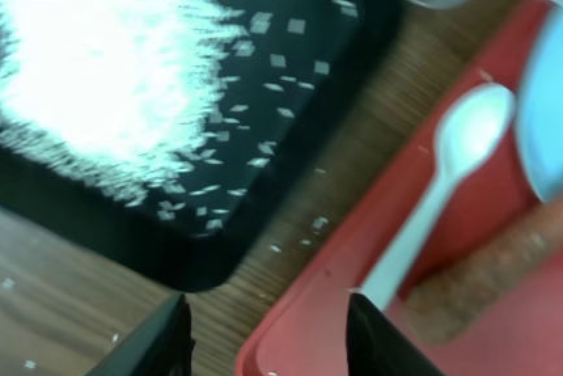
Sideways move to line up with the white spoon, please. Reply in plain English.
Answer:
Looks like 11.0 centimeters to the right.
lateral delta fingertips to the black tray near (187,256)
Reply in plain English.
Answer:
That's 4.7 centimeters to the left.
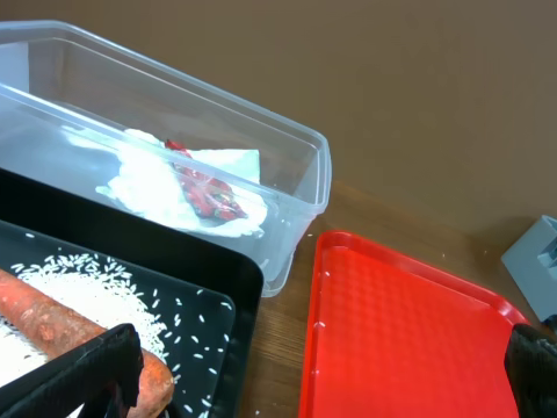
Sideways move to line up with the orange carrot, please. Reply in plain English.
Answer:
Looks like 15.4 centimeters to the left.
lateral delta fingertips to the red tray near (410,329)
Reply in plain English.
Answer:
That's 8.7 centimeters to the right.
